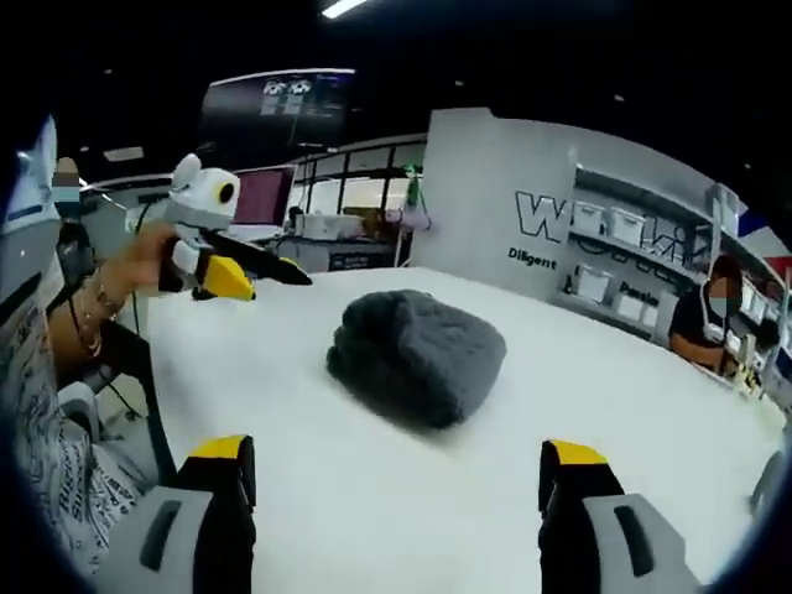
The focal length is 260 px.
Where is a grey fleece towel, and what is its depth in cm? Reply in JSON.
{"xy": [413, 355], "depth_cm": 23.7}
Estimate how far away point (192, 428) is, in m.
0.169
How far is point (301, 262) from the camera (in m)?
2.491
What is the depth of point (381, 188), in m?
3.800
